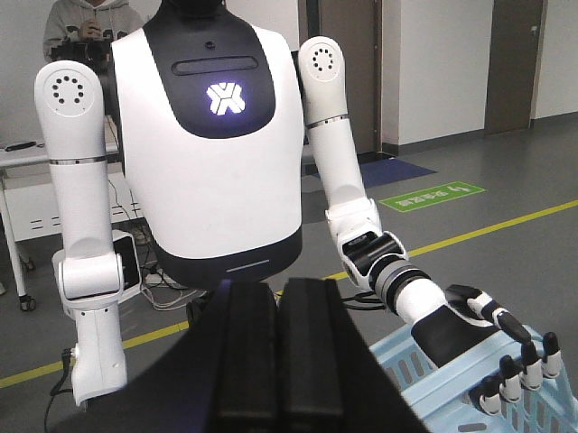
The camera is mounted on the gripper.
Range to point column 471, row 219?
112.4 inches
Which is nearest the camera out of point column 219, row 64 and point column 433, row 313?
Point column 433, row 313
Give me the depth of point column 277, row 311.
4.2 inches
